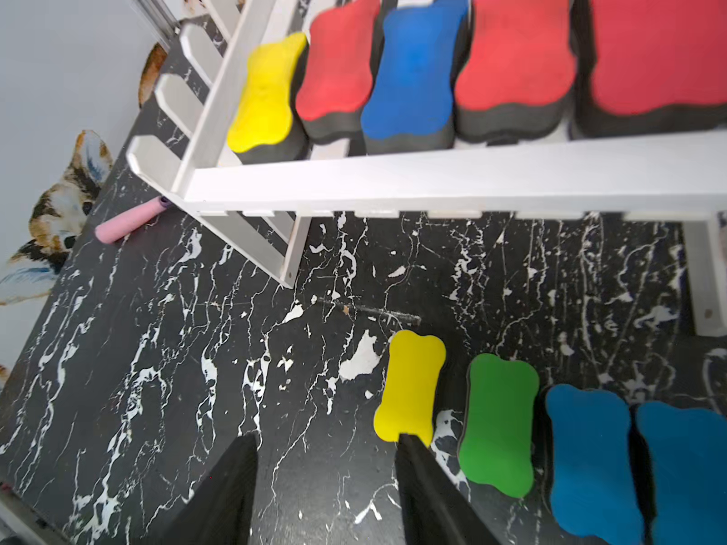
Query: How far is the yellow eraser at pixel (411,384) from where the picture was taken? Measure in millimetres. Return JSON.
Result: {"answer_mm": 215}
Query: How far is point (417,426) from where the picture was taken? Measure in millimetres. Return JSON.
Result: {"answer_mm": 205}
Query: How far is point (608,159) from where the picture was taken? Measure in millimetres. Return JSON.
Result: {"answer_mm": 108}
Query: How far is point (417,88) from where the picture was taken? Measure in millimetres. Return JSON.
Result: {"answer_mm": 127}
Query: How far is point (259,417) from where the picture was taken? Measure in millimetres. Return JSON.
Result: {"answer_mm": 251}
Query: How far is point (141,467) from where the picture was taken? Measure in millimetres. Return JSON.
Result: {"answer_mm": 261}
